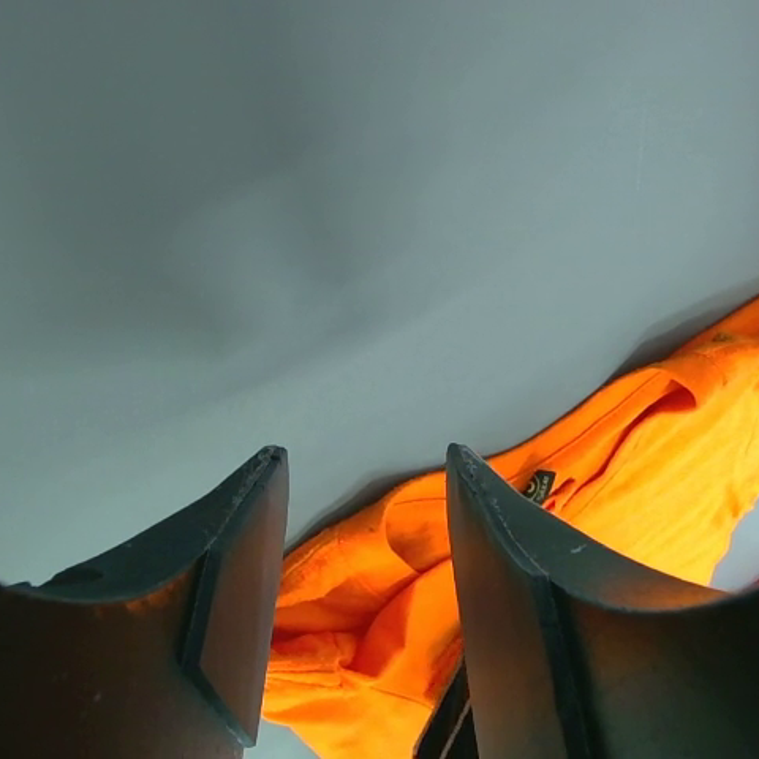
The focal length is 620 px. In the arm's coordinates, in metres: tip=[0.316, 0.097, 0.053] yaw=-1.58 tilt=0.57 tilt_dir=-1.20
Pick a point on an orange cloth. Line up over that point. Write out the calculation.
Orange cloth: pixel (674, 449)
Spot straight below the gripper: (295, 375)
Error right in the image ≈ 0.205 m
Error up in the image ≈ -0.126 m
Image right, in the arm's axes = (cos(yaw), sin(yaw)) = (cos(-1.58), sin(-1.58)) = (-0.009, -1.000)
Image up, in the arm's axes = (-sin(yaw), cos(yaw)) = (1.000, -0.009)
Move = error right × image right + error up × image up = 0.205 × (-0.009, -1.000) + (-0.126) × (1.000, -0.009) = (-0.128, -0.204) m
New position = tip + move = (0.316, 0.097) + (-0.128, -0.204) = (0.188, -0.107) m
Length of the move = √((-0.128)² + (-0.204)²) = 0.241 m
Lined up before moving (within 0.02 m)? 0.241 ≥ 0.02, so no
